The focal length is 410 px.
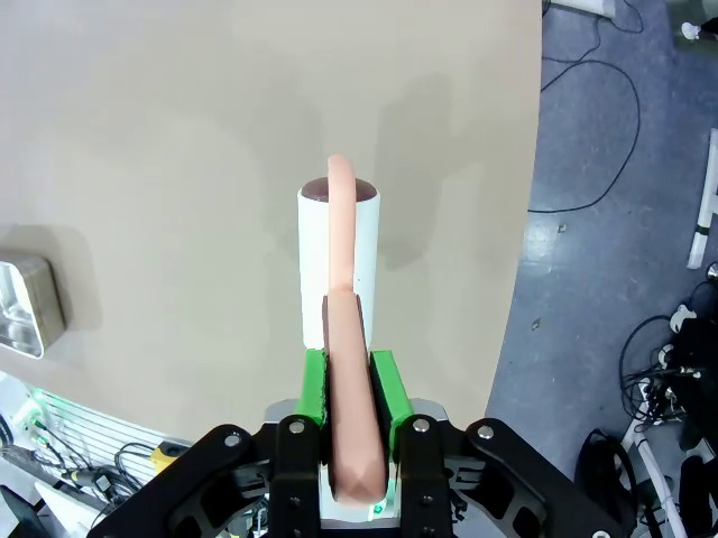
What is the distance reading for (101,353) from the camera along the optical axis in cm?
43.1

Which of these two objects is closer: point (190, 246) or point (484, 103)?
point (484, 103)

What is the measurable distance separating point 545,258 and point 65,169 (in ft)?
3.861

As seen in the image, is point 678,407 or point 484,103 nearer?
point 484,103

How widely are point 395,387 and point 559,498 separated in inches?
2.46

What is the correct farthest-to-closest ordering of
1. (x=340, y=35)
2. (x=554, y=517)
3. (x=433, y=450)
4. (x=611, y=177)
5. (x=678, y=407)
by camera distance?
1. (x=678, y=407)
2. (x=611, y=177)
3. (x=340, y=35)
4. (x=433, y=450)
5. (x=554, y=517)

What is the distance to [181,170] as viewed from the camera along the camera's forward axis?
0.332m

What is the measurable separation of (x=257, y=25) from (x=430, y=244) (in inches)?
9.10

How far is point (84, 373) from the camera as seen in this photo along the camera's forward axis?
453 millimetres

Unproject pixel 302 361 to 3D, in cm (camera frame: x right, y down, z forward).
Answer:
(-5.6, 8.3, 38.4)

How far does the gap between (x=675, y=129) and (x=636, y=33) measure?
317mm

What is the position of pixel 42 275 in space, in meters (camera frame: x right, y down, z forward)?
(-0.378, -0.001, 0.377)

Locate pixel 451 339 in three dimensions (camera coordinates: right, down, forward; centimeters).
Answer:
(8.1, 5.6, 35.4)

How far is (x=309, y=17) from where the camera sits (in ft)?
0.890

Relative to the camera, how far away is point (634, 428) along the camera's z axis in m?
1.281

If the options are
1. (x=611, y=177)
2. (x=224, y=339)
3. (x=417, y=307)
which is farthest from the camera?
(x=611, y=177)

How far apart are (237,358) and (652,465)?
1542 millimetres

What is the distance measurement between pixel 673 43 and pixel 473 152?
1.184m

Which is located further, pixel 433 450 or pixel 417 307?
pixel 417 307

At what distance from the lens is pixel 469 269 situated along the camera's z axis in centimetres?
32.9

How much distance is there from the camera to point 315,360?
14.1 cm

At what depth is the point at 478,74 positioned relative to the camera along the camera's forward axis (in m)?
0.272

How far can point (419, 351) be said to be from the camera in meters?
0.362
